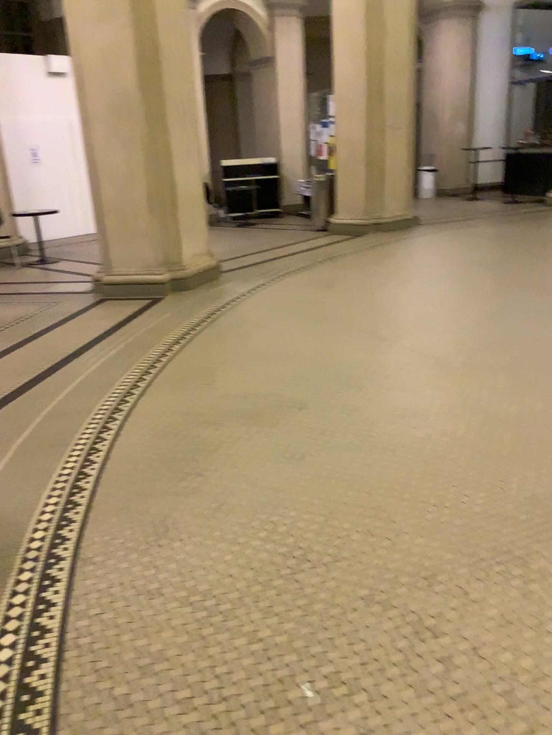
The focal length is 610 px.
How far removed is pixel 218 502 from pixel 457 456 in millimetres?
1104

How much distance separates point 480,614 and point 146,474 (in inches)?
61.0

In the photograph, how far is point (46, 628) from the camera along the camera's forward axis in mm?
1896

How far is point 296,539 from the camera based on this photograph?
2.26m

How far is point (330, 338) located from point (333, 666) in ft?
9.92

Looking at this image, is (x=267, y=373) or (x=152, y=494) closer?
(x=152, y=494)

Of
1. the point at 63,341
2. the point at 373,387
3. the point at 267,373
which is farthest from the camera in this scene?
the point at 63,341

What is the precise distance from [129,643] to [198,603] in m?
0.24

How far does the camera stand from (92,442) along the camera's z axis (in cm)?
313

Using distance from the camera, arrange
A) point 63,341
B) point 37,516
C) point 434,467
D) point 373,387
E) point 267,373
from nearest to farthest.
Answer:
point 37,516 → point 434,467 → point 373,387 → point 267,373 → point 63,341

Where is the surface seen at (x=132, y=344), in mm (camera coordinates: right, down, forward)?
(-1089, -114, 4664)

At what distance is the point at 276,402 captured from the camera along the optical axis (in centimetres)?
349

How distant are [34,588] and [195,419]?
1.39 metres

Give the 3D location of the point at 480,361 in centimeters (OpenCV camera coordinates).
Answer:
(133, 2, 394)

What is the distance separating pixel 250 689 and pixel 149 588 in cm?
55

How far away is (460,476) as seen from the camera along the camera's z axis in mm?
2613

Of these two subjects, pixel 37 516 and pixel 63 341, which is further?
pixel 63 341

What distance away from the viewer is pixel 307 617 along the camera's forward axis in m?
1.88

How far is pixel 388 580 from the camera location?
79.6 inches

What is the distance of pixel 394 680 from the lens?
1644 mm

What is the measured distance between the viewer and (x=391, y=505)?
2.44 m

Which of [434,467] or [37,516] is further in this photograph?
[434,467]

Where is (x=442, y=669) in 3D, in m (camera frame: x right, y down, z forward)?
(0.46, 0.85, 1.67)
